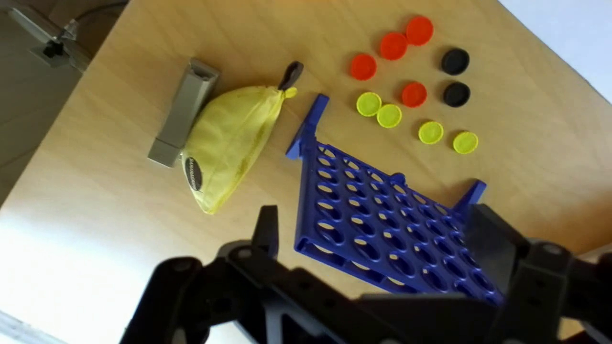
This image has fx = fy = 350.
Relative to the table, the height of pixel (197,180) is four centimetres.
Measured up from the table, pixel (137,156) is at zero centimetres.
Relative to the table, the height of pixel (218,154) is five centimetres.
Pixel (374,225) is nineteen centimetres above the table.
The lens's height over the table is forty-five centimetres.
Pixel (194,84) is four centimetres above the table.
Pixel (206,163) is five centimetres above the table.
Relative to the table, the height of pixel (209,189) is five centimetres.
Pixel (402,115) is zero centimetres above the table.
